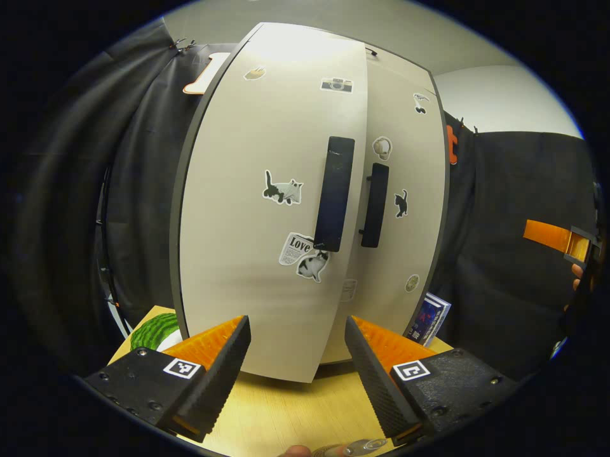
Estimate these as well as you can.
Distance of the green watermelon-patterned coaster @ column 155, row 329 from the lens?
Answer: Around 334 millimetres.
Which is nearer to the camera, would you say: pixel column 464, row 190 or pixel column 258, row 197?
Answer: Pixel column 258, row 197, I think.
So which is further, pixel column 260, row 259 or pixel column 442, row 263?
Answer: Probably pixel column 442, row 263.
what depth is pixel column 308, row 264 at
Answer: Close to 247 millimetres.
